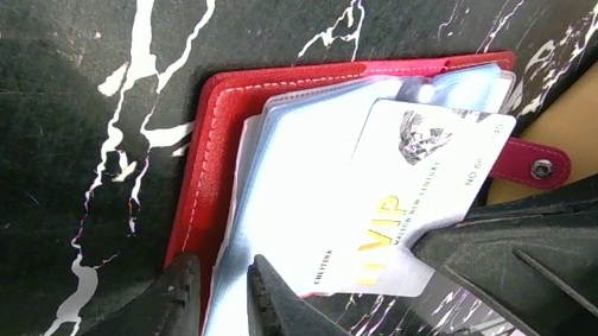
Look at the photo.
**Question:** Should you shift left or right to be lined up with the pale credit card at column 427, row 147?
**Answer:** right

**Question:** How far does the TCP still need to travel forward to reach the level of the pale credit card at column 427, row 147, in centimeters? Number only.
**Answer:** 4.0

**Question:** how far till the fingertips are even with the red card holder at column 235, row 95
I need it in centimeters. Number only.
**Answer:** 1.4

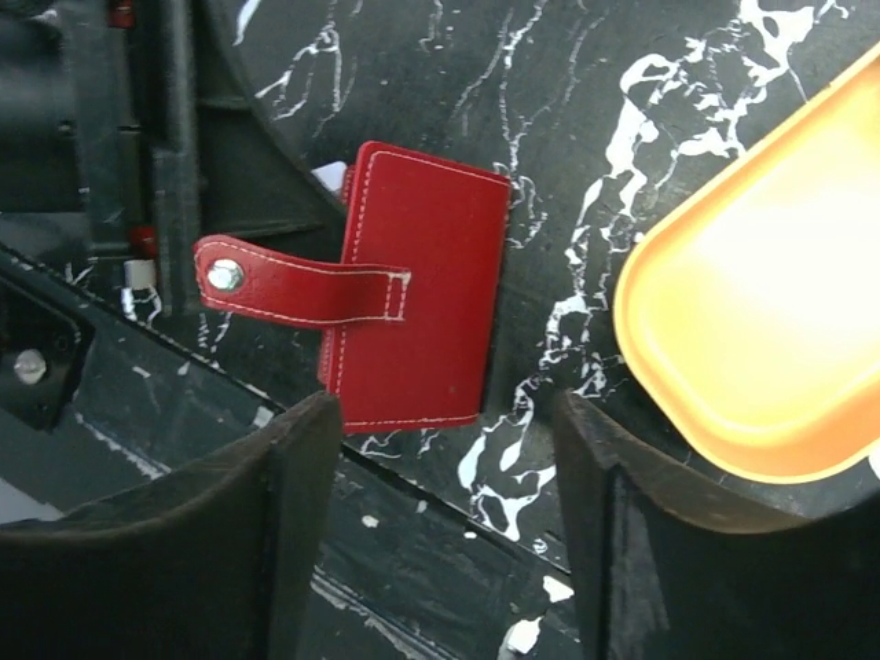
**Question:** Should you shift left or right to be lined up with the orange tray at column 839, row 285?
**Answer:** right

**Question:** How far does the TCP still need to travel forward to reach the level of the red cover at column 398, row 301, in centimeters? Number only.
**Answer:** 7.0

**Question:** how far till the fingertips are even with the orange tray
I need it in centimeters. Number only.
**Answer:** 7.5

